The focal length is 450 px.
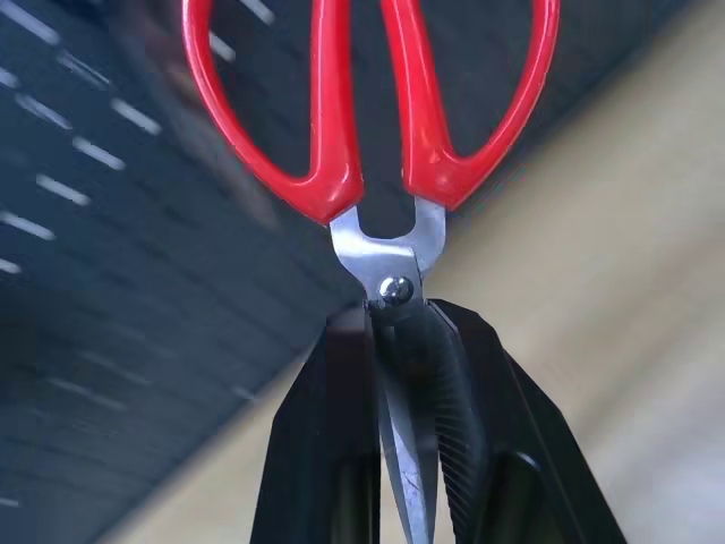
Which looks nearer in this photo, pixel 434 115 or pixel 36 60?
pixel 434 115

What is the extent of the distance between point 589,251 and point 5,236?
0.28m

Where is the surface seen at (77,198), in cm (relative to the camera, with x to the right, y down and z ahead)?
(-12.7, -3.4, 19.8)

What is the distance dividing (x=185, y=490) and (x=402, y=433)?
29.5 cm

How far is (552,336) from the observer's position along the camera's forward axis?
0.23 m

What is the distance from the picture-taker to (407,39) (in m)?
0.08

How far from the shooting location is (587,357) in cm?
21.1

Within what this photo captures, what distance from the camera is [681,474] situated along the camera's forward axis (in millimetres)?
168

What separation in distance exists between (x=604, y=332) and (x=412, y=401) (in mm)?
160

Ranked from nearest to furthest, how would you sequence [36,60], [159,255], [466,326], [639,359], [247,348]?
[466,326] → [36,60] → [639,359] → [159,255] → [247,348]

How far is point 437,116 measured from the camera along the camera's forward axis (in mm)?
87

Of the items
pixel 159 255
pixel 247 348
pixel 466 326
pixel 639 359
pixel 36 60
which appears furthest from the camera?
pixel 247 348

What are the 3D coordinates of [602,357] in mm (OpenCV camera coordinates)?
(113, 39, 207)

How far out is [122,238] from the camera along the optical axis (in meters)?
0.21

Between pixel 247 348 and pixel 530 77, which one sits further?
pixel 247 348

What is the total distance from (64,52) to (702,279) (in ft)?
0.93

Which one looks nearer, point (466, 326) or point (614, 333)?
point (466, 326)

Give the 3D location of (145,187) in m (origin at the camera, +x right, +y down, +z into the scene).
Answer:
(-0.100, -0.040, 0.206)

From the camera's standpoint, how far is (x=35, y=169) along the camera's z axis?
0.19m

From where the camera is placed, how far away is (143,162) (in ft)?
0.65

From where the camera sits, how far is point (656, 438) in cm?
17.9

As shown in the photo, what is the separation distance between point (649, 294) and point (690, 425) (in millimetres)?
62

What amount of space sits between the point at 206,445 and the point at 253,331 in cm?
10.7
